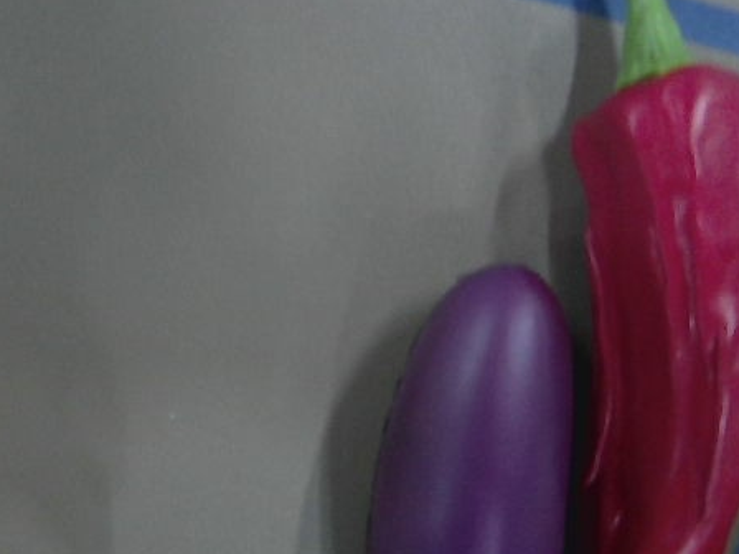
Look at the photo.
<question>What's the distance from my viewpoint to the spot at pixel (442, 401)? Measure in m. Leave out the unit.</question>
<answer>0.164</answer>
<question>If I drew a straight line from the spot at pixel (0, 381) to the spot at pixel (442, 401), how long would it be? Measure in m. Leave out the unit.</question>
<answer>0.102</answer>
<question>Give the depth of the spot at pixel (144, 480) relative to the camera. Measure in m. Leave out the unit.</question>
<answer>0.180</answer>
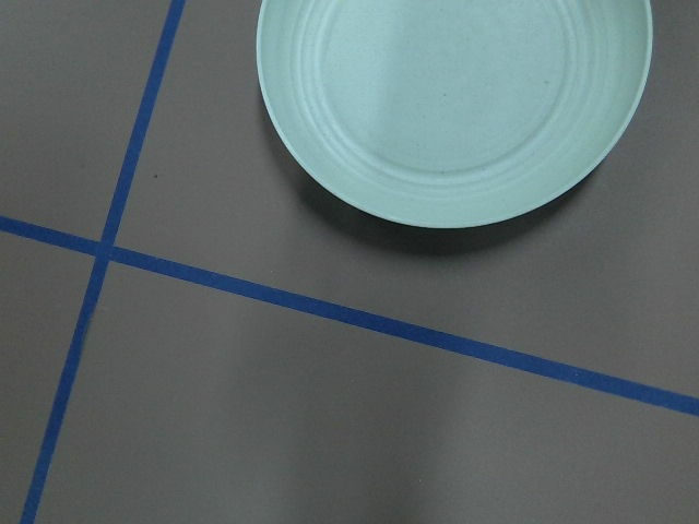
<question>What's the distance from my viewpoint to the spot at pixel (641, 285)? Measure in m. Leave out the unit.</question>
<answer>0.301</answer>
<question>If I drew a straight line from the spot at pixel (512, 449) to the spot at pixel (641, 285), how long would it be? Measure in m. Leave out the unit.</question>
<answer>0.125</answer>
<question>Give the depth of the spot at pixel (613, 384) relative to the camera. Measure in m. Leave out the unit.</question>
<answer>0.299</answer>
